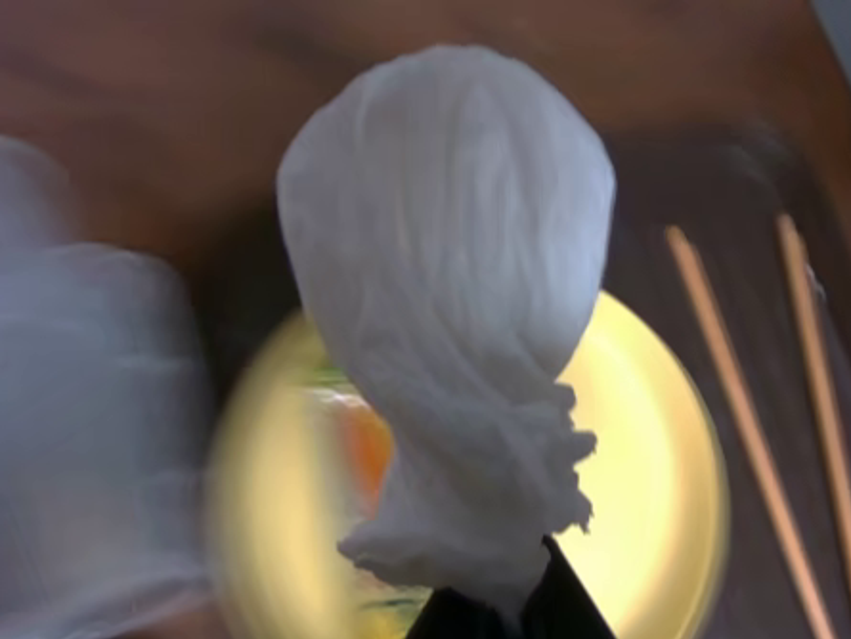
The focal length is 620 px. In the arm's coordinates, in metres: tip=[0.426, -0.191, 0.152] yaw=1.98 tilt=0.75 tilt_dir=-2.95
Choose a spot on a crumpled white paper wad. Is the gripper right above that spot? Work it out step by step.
Crumpled white paper wad: at (452, 287)
Going straight down, the gripper lands at: (419, 538)
Error right in the picture ≈ -0.011 m (measured in the arm's xy plane; from this camera angle, the point appears right of the landing spot)
Error up in the picture ≈ 0.038 m
Picture right, in the arm's axes = (cos(yaw), sin(yaw)) = (cos(1.98), sin(1.98)) = (-0.398, 0.917)
Picture up, in the arm's axes = (-sin(yaw), cos(yaw)) = (-0.917, -0.398)
Move = error right · picture right + error up · picture up = -0.011 · (-0.398, 0.917) + 0.038 · (-0.917, -0.398) = (-0.030, -0.025) m
Target = tip + move = (0.426, -0.191) + (-0.030, -0.025) = (0.396, -0.216) m
Length of the move = √((-0.030)² + (-0.025)²) = 0.039 m
Lined up (within 0.02 m)? 0.039 ≥ 0.02, so no
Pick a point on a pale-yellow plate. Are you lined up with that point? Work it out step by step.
Pale-yellow plate: at (660, 486)
Going straight down, the gripper lands at: (419, 538)
Error right in the picture ≈ 0.100 m
Error up in the picture ≈ 0.021 m
Picture right, in the arm's axes = (cos(yaw), sin(yaw)) = (cos(1.98), sin(1.98)) = (-0.398, 0.917)
Picture up, in the arm's axes = (-sin(yaw), cos(yaw)) = (-0.917, -0.398)
Move = error right · picture right + error up · picture up = 0.100 · (-0.398, 0.917) + 0.021 · (-0.917, -0.398) = (-0.059, 0.083) m
Target = tip + move = (0.426, -0.191) + (-0.059, 0.083) = (0.367, -0.108) m
Length of the move = √((-0.059)² + 0.083²) = 0.102 m
Lined up (within 0.02 m)? 0.102 ≥ 0.02, so no
